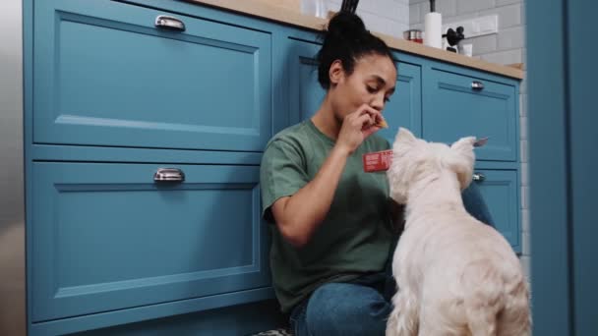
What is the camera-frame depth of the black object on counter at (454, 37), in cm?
275.4
